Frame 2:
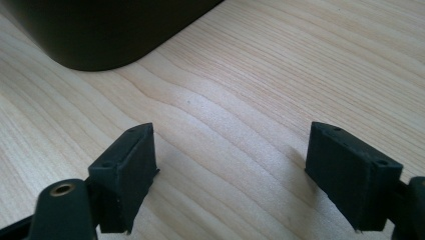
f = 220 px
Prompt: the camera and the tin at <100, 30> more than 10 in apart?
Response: No.

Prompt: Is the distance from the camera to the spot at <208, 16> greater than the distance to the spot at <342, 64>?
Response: Yes.

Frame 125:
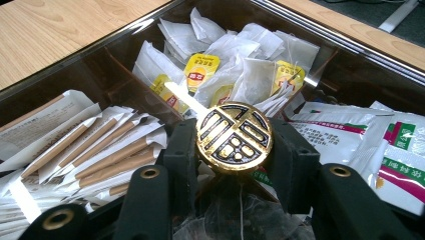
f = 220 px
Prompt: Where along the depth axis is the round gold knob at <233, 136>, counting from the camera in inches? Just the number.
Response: 3.4

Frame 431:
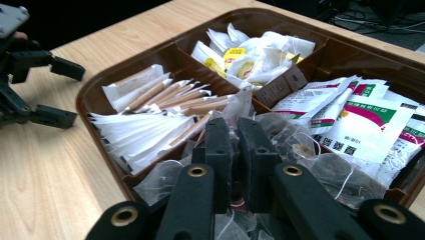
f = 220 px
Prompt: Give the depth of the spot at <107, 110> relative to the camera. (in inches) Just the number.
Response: 9.2

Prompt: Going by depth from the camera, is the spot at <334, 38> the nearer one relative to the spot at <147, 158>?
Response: No.

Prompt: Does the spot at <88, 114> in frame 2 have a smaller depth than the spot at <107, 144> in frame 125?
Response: Yes.

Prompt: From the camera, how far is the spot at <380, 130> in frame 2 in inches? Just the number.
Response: 4.5

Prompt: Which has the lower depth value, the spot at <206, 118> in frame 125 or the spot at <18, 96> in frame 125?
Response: spot at <206, 118> in frame 125

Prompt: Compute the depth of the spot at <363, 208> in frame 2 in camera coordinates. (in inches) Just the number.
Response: 2.4

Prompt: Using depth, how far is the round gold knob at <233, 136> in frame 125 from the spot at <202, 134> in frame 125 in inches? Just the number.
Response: 0.5

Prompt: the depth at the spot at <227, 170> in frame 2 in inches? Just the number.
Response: 4.1

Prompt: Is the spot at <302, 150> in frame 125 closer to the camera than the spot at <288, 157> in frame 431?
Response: Yes.

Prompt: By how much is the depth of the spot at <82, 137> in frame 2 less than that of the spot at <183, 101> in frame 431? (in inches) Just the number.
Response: 4.1

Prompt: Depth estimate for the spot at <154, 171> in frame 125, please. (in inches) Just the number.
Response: 2.7

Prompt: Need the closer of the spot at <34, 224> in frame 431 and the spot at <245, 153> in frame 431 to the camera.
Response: spot at <245, 153> in frame 431

